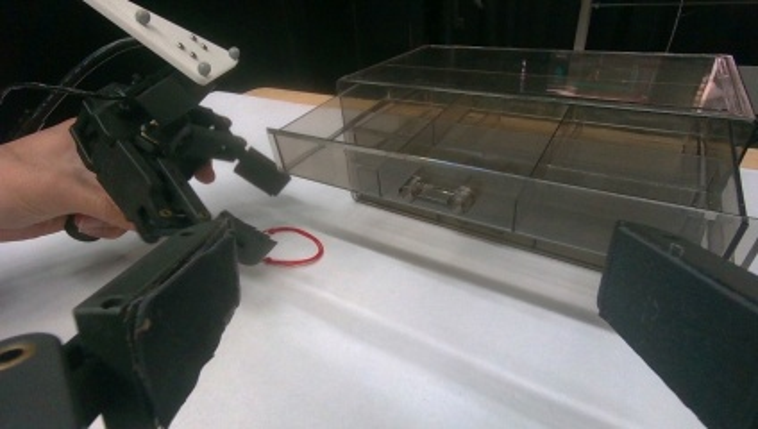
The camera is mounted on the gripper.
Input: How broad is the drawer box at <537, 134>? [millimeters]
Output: 232 mm or so.
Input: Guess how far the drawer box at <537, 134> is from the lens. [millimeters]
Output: Depth: 222 mm.
